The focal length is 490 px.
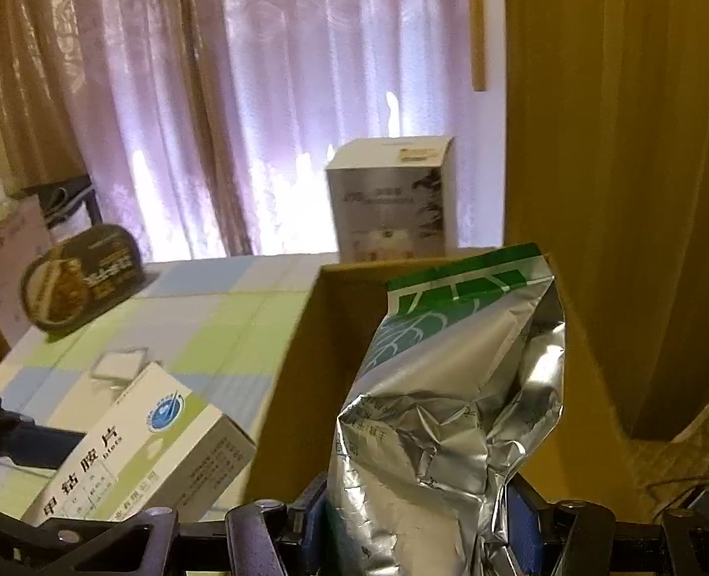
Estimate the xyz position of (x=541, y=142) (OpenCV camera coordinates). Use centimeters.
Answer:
(24.7, -20.6, 62.4)

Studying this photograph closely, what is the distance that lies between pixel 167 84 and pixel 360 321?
134.5 centimetres

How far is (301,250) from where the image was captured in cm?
173.4

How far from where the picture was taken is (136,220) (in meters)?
1.742

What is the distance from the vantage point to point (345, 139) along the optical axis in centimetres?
151.9

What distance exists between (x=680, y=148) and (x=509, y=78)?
0.876 ft

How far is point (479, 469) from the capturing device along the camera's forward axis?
11.8cm

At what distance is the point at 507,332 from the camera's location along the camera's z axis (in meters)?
0.132

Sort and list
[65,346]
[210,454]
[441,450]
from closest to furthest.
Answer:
[441,450] < [210,454] < [65,346]

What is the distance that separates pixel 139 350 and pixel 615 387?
2.618 feet

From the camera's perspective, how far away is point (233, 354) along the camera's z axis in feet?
1.913

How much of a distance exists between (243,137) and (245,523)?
1575mm

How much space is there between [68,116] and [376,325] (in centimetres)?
172.5

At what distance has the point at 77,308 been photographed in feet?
2.255

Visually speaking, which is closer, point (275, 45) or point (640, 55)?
point (640, 55)

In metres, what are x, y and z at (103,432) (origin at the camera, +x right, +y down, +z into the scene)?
(-0.110, 0.057, 0.188)

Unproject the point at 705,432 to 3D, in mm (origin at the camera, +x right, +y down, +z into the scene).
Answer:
(625, 242, 697)

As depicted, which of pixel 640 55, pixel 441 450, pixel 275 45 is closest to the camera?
pixel 441 450

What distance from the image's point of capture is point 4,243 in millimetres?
1186

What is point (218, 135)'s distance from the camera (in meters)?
1.514

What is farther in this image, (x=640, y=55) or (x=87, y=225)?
(x=87, y=225)

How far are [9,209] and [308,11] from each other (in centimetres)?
108.2

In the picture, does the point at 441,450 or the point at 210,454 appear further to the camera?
the point at 210,454
